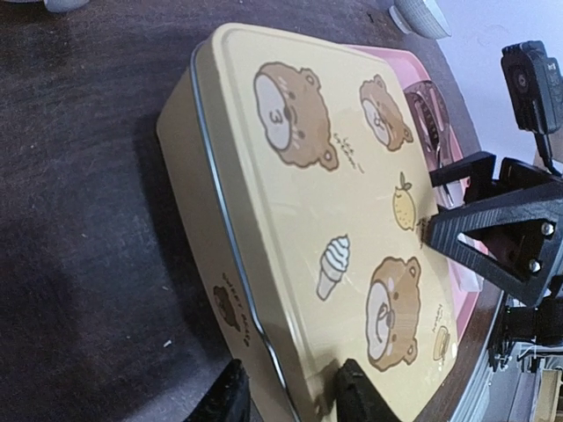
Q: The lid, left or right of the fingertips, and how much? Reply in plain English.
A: Just about 0.9 centimetres right.
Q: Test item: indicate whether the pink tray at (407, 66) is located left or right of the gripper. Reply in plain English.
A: For the pink tray, it's right.
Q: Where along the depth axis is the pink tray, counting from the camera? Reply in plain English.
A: The camera is 30.9 centimetres from the pink tray.
